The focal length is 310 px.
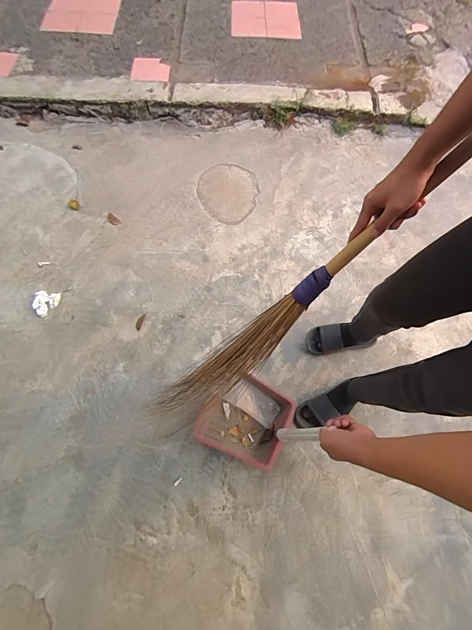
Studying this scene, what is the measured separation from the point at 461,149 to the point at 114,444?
1159 millimetres

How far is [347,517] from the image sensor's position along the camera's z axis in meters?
0.96

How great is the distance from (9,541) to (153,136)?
1.73m

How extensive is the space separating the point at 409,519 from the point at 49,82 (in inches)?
96.64

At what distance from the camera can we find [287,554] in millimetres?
933

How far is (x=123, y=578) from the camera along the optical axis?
90.4 centimetres

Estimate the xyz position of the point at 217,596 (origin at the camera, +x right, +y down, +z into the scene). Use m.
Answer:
(-0.053, 0.819, 0.893)

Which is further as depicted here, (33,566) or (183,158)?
(183,158)

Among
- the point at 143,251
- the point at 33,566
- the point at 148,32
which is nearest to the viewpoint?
the point at 33,566

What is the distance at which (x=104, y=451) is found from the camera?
3.342 feet

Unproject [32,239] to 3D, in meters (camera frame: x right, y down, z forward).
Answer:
(-0.867, -0.323, 1.312)

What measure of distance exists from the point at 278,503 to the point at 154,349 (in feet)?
2.20

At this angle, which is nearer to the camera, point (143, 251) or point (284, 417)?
point (284, 417)

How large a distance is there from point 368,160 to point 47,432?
1.77 m

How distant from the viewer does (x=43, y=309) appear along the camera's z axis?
1.19 metres

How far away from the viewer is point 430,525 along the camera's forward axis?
989mm

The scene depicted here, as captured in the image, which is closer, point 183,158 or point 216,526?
point 216,526

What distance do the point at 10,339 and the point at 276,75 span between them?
5.776ft

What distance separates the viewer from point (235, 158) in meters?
1.50

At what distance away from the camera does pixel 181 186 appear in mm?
1443

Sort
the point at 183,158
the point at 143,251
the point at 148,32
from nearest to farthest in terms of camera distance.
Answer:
the point at 143,251, the point at 183,158, the point at 148,32

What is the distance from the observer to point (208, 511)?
972mm

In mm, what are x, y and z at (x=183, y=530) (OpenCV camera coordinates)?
(-161, 666, 951)
